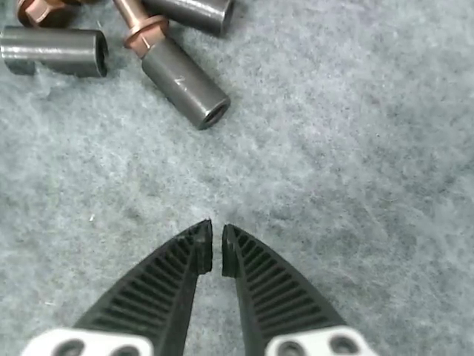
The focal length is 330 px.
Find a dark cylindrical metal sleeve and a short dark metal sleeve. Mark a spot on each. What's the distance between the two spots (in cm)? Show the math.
Dark cylindrical metal sleeve: pixel (76, 52), depth ≈ 12.6 cm
Short dark metal sleeve: pixel (206, 15), depth ≈ 13.1 cm
Offset across the image ≈ 5.1 cm
Depth offset = 13.1 − 12.6 = 0.5 cm
Distance = √(offset across the image² + depth offset²) = √(5.1² + 0.5²) = 5.1 cm
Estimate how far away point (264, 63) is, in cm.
14.5
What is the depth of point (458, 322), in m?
0.138
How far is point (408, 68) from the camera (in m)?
0.149
